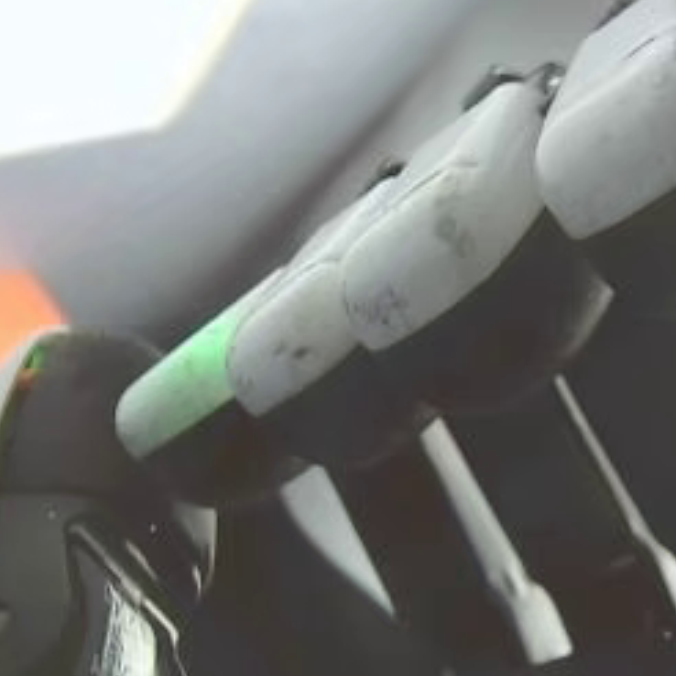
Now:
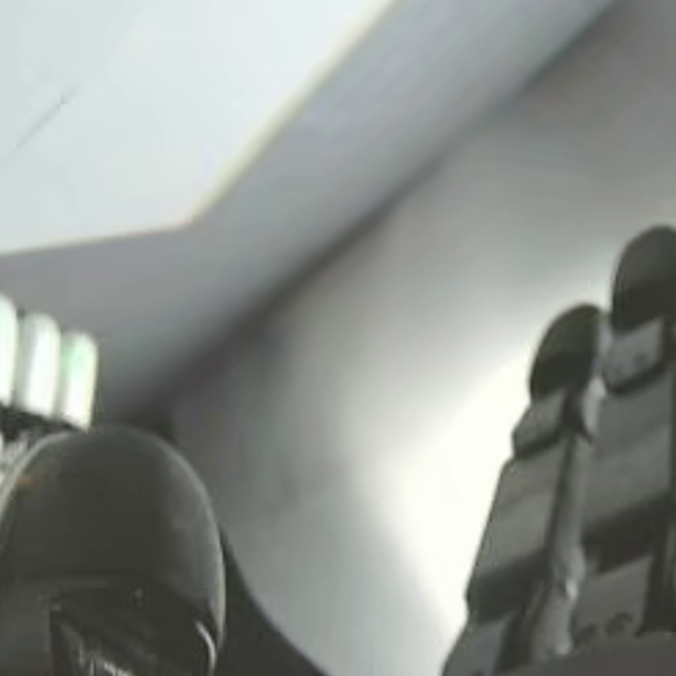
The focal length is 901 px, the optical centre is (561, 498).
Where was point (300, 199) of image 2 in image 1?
[296, 94]
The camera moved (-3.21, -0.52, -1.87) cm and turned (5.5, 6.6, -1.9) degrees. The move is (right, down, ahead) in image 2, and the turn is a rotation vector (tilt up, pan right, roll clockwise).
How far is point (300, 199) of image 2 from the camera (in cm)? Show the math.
In image 1: (296, 94)
Lens distortion: small
With the camera's turn undone = (296, 94) rotated by (-5.5, -6.6, 1.9) degrees = (204, 170)
Shift in x = 204 - 300 = -96 px
Pixels from centre = 204 - 561 = -357 px
Depth = (focal length * move right - pixels from centre * move ahead) / shift = (901 * (-3.21) - (-357) * (-1.87)) / (-96) = (-2892.21 - 667.59) / (-96) = -3559.8 / (-96) = 37.1 cm
